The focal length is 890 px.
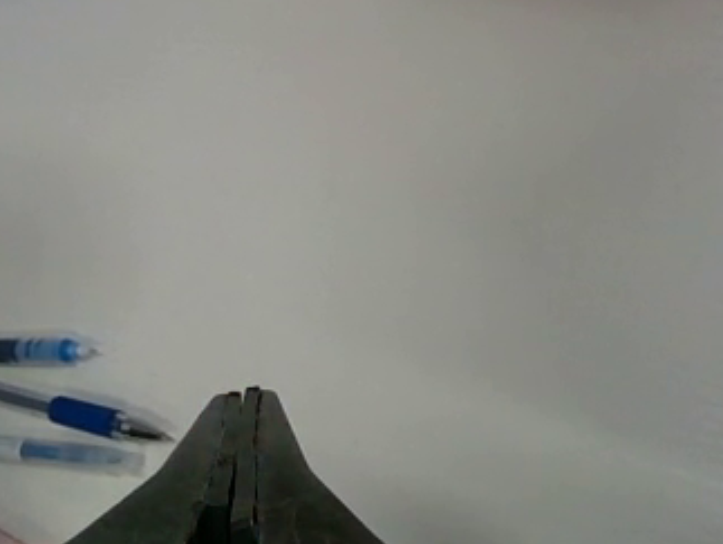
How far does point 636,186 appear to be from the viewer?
0.733ft

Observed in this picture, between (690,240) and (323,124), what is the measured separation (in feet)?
0.358

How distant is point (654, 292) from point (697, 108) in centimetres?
4.5

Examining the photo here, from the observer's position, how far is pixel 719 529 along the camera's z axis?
20.8 centimetres

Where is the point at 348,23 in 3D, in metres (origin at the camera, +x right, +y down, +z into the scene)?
(-0.004, -0.074, 0.266)

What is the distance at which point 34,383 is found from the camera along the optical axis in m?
0.319

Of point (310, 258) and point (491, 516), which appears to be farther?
point (310, 258)

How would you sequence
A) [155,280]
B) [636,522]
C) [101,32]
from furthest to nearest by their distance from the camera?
[101,32] → [155,280] → [636,522]

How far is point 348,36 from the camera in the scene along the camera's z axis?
0.266 meters

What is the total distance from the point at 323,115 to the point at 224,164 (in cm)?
3.8

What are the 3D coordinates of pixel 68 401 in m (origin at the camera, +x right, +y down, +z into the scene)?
(-0.104, 0.046, 0.304)

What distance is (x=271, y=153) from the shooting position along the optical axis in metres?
0.276

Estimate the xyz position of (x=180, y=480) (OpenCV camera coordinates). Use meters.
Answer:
(-0.021, 0.025, 0.102)

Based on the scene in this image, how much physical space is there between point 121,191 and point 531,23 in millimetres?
148

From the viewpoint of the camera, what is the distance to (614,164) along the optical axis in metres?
0.226

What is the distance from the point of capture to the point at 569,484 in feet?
0.737

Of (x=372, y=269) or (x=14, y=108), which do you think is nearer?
(x=372, y=269)

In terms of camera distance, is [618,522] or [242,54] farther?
[242,54]

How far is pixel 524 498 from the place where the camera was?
9.03 inches

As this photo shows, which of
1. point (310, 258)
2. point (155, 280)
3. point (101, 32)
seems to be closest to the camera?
point (310, 258)

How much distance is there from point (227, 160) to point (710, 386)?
0.156 meters

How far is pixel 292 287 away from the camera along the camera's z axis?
0.880 ft

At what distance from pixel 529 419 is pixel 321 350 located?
0.212ft
